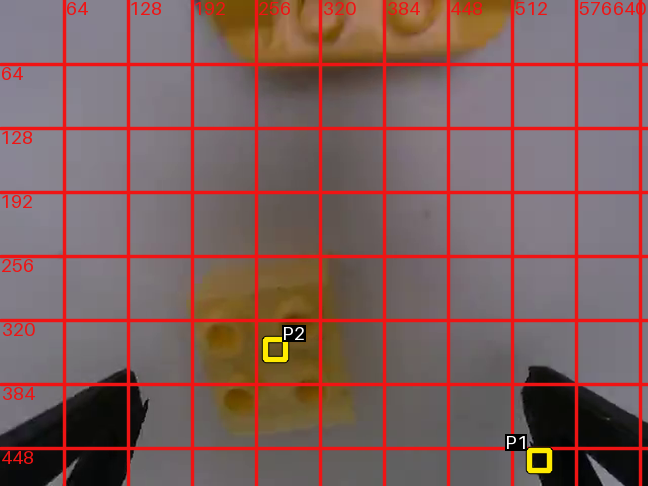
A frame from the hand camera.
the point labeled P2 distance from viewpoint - 9 centimeters.
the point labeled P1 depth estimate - 9 centimeters.
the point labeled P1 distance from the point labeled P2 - 7 centimeters.
